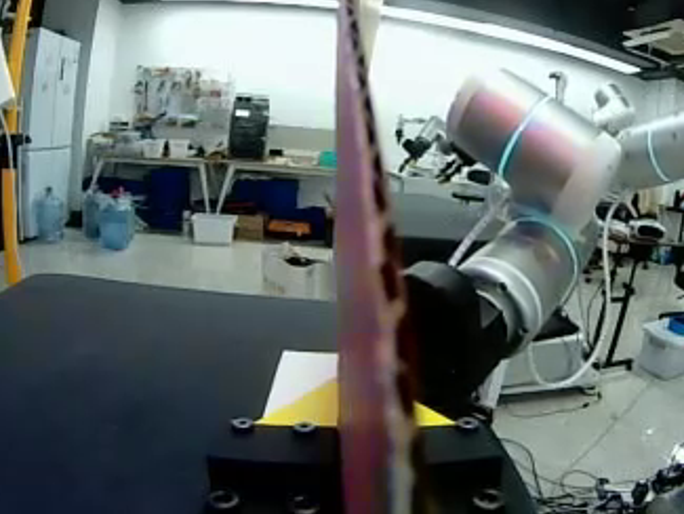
The camera's distance to the spot at (x=89, y=295) comes out to 0.62 meters.
Between the spot at (x=276, y=119) and the spot at (x=262, y=327), the lens is nearest to the spot at (x=262, y=327).
The depth of the spot at (x=72, y=60) is 3.62 meters.
The scene depth at the spot at (x=634, y=11) is 3.93 meters.
